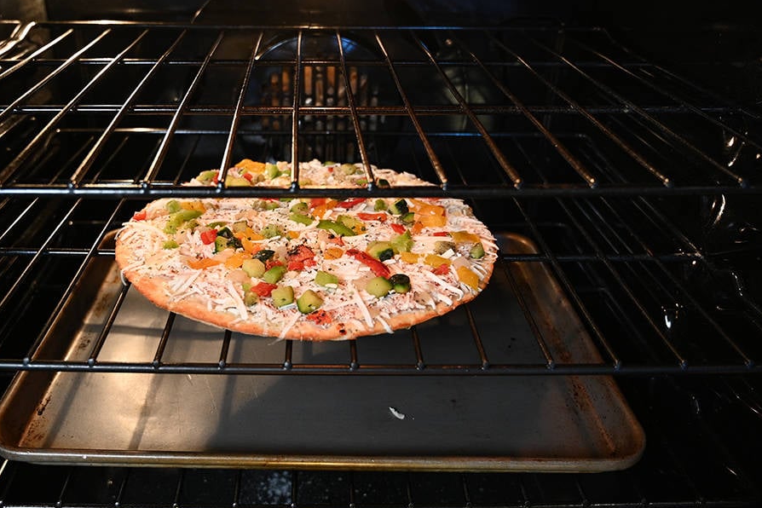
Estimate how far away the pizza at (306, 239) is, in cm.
62.6
